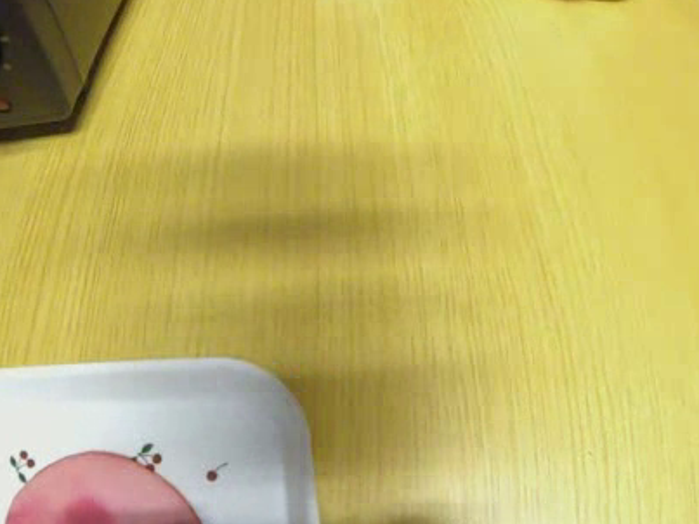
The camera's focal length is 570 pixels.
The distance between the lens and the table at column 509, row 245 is 238 millimetres.
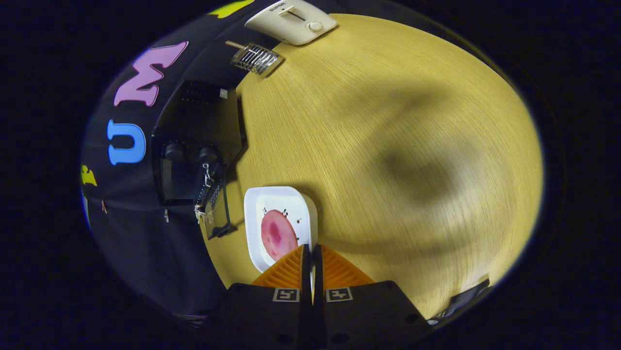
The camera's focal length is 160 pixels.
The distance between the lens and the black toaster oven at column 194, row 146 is 211 millimetres.
